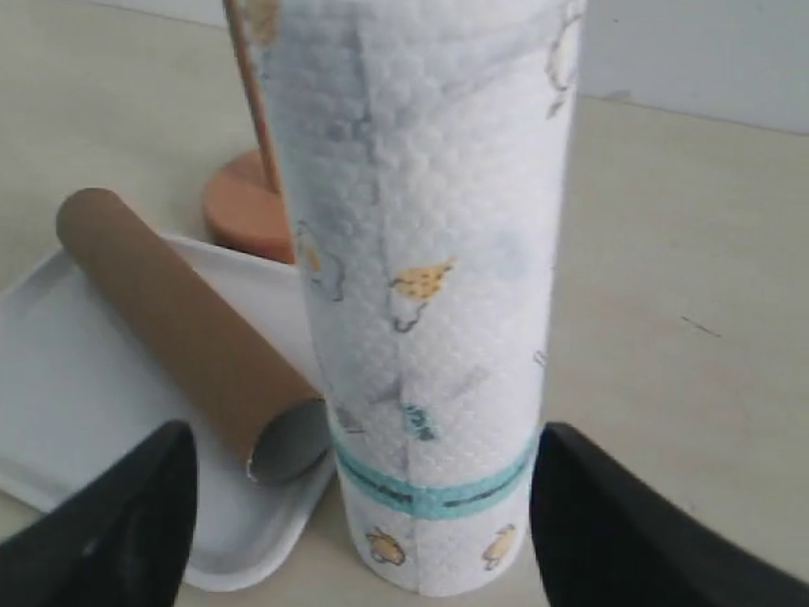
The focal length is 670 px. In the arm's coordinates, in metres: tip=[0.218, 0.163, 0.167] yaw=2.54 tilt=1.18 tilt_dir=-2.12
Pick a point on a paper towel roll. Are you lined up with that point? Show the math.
Paper towel roll: pixel (420, 106)
Where the gripper would land if it went straight down: below the image
Error right in the image ≈ 0.015 m
Error up in the image ≈ 0.065 m
Image right, in the arm's axes = (cos(yaw), sin(yaw)) = (cos(2.54), sin(2.54)) = (-0.824, 0.566)
Image up, in the arm's axes = (-sin(yaw), cos(yaw)) = (-0.566, -0.824)
Move = error right · image right + error up · image up = 0.015 · (-0.824, 0.566) + 0.065 · (-0.566, -0.824) = (-0.049, -0.045) m
Goal = tip + move = (0.218, 0.163) + (-0.049, -0.045) = (0.169, 0.118) m
Length of the move = √((-0.049)² + (-0.045)²) = 0.067 m
Lined up (within 0.02 m)? 0.067 ≥ 0.02, so no
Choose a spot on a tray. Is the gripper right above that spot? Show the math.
Tray: pixel (52, 389)
Where the gripper would land if it went straight down: below the image
Error right in the image ≈ -0.203 m
Error up in the image ≈ 0.179 m
Image right, in the arm's axes = (cos(yaw), sin(yaw)) = (cos(2.54), sin(2.54)) = (-0.824, 0.566)
Image up, in the arm's axes = (-sin(yaw), cos(yaw)) = (-0.566, -0.824)
Move = error right · image right + error up · image up = -0.203 · (-0.824, 0.566) + 0.179 · (-0.566, -0.824) = (0.066, -0.262) m
Goal = tip + move = (0.218, 0.163) + (0.066, -0.262) = (0.284, -0.099) m
Length of the move = √(0.066² + (-0.262)²) = 0.270 m
Lined up (within 0.02 m)? 0.270 ≥ 0.02, so no
